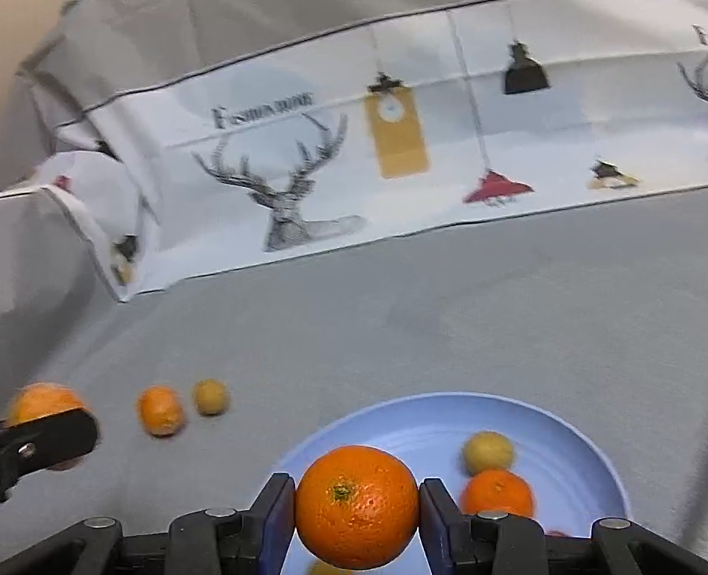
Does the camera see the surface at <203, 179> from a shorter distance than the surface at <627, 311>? no
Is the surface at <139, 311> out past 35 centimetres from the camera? yes
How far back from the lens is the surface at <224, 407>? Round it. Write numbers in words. forty centimetres
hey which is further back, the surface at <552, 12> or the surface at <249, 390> the surface at <552, 12>
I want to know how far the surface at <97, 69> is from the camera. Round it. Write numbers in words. sixty-six centimetres
